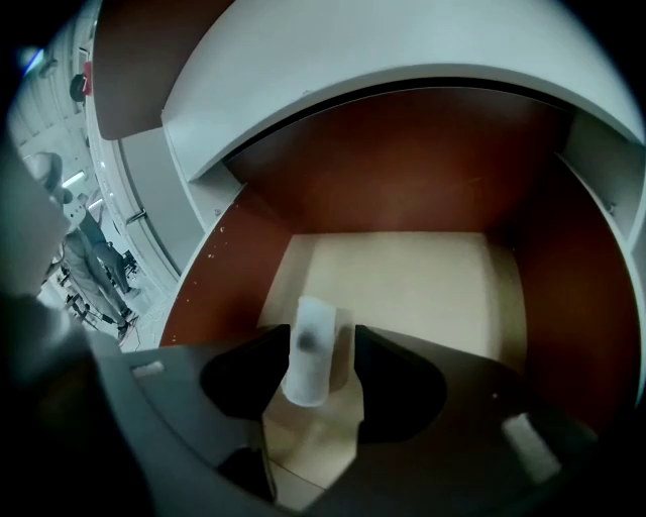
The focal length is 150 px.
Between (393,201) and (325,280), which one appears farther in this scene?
(325,280)

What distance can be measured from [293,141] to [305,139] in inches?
0.40

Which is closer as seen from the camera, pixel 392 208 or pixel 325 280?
pixel 392 208

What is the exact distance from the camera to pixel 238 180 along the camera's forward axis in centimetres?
14.4

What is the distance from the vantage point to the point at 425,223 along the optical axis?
126 mm

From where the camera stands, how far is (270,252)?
18.3 centimetres

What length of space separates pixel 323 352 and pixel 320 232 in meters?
0.133

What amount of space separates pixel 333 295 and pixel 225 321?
0.369 feet

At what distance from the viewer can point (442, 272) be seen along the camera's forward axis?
111 millimetres

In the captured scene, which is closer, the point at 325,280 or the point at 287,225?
the point at 325,280

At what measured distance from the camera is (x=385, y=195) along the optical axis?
11.6 centimetres

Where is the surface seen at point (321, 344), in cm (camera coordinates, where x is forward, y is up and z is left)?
(11.2, -7.3, 0.1)

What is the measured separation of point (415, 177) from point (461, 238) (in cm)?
8.0

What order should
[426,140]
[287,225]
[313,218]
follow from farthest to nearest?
[287,225] → [313,218] → [426,140]

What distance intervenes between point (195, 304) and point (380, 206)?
0.185 metres

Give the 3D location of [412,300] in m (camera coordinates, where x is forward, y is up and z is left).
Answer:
(0.113, -0.038, -0.075)

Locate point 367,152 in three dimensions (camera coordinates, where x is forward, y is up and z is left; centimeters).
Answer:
(9.0, 6.9, -3.1)

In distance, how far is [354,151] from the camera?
9.2cm

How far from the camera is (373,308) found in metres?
0.123

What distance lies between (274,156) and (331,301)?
0.459 ft

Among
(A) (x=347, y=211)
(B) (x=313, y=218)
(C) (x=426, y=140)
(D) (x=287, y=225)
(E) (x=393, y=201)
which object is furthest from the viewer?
(D) (x=287, y=225)

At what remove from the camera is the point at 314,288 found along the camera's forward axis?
0.516 feet

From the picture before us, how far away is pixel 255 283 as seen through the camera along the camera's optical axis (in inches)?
6.51
